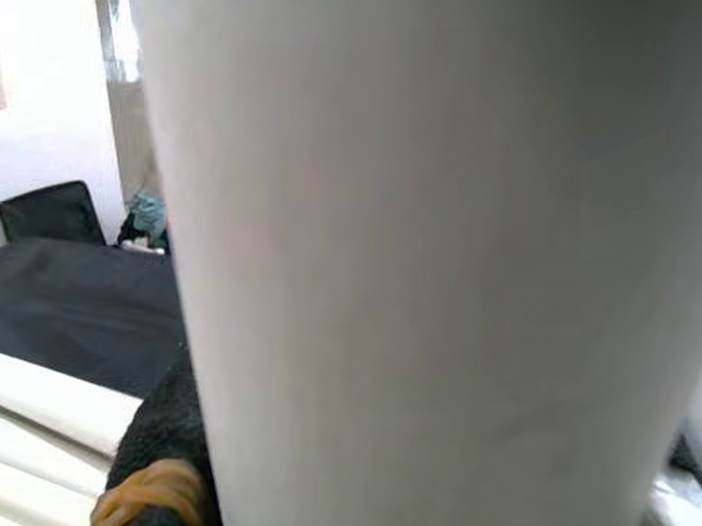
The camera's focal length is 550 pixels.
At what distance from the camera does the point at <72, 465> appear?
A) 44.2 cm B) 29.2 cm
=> B
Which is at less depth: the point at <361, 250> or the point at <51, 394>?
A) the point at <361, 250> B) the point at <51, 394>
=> A
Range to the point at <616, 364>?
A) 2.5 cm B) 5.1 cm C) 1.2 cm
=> B
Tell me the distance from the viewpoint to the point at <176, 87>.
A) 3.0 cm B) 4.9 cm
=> B
